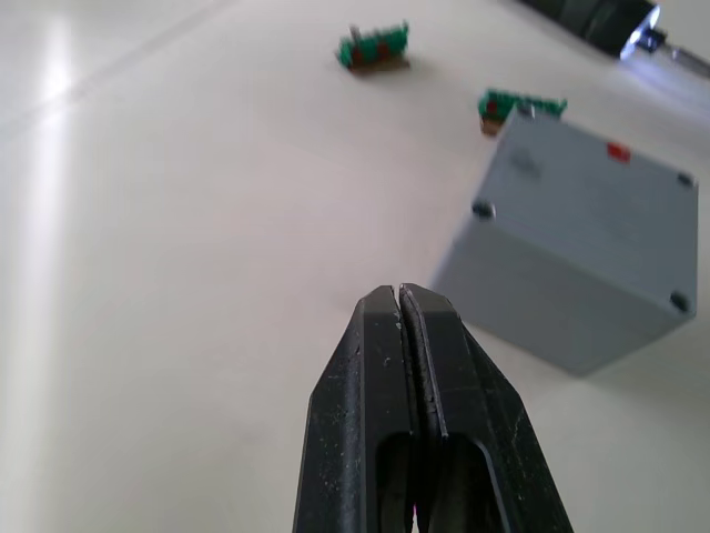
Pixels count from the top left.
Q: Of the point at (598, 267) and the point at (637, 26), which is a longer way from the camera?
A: The point at (637, 26) is farther.
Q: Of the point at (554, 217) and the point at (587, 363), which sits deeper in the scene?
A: It would be the point at (587, 363).
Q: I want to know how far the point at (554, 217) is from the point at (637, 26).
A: Close to 25.5 cm.
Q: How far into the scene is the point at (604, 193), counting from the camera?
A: 16.1 cm, roughly.
